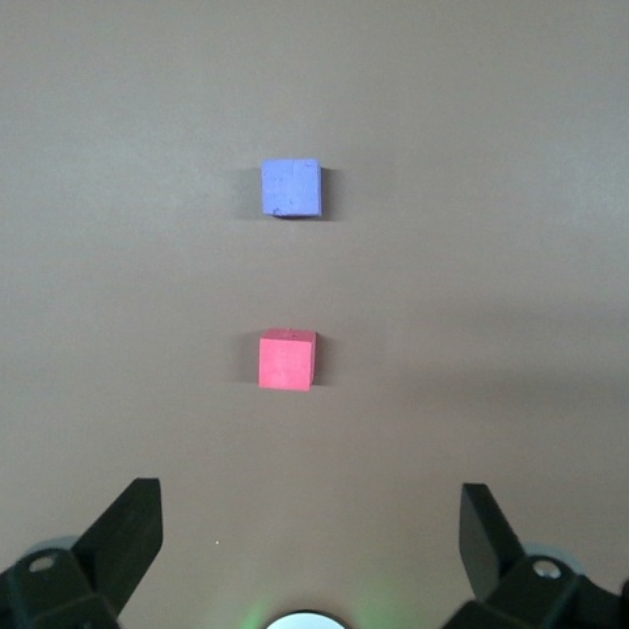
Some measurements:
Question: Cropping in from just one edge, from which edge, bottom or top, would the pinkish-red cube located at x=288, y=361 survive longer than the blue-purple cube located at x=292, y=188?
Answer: Top.

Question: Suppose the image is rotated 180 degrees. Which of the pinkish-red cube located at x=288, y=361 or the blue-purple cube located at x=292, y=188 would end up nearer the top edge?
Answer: The pinkish-red cube.

